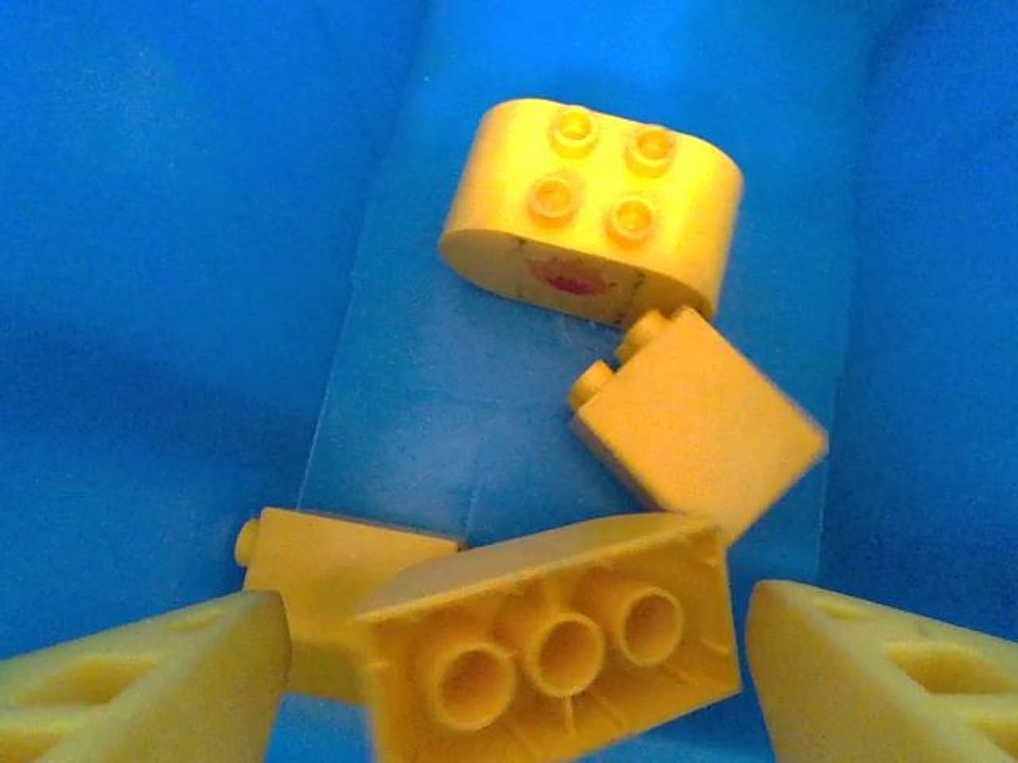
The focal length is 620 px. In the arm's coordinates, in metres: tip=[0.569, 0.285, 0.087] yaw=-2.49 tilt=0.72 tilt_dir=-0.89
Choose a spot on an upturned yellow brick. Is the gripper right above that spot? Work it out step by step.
Upturned yellow brick: at (549, 644)
Where the gripper would land: (518, 617)
Error right in the image ≈ 0.004 m
Error up in the image ≈ -0.003 m
Image right, in the arm's axes = (cos(yaw), sin(yaw)) = (cos(-2.49), sin(-2.49)) = (-0.795, -0.606)
Image up, in the arm's axes = (-sin(yaw), cos(yaw)) = (0.606, -0.795)
Move = error right × image right + error up × image up = 0.004 × (-0.795, -0.606) + (-0.003) × (0.606, -0.795) = (-0.005, 0.000) m
Target = tip + move = (0.569, 0.285) + (-0.005, 0.000) = (0.564, 0.285) m
Length of the move = √((-0.005)² + 0.000²) = 0.005 m
Lined up (within 0.02 m)? 0.005 < 0.02, so yes
